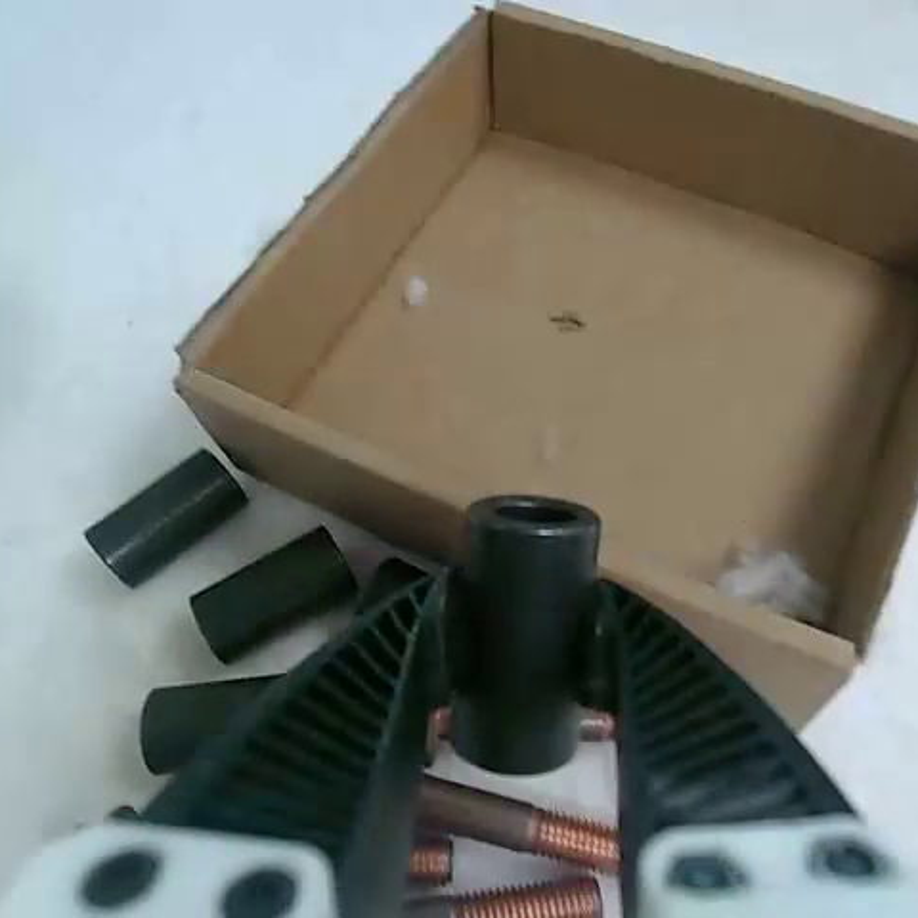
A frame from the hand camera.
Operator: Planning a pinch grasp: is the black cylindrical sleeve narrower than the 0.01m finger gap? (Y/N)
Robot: N
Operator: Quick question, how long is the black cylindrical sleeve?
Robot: approx. 0.04m
